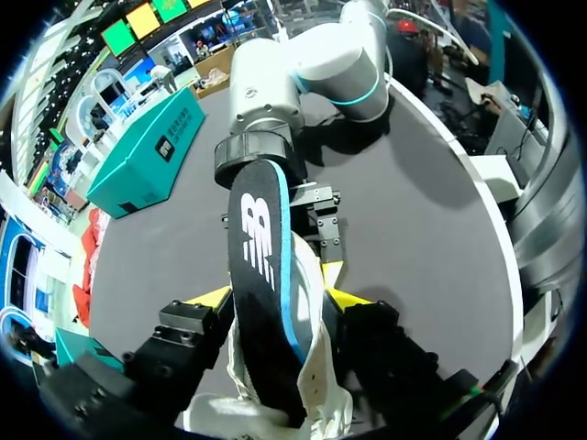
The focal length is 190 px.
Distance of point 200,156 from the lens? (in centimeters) Close to 43.7 cm.
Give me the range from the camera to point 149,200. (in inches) It's 15.2 in away.
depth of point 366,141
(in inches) I'd say 12.3 in.
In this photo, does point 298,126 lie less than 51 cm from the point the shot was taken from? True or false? true
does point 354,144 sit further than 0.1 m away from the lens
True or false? true
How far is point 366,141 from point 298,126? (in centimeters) That's roughly 16.5 cm.
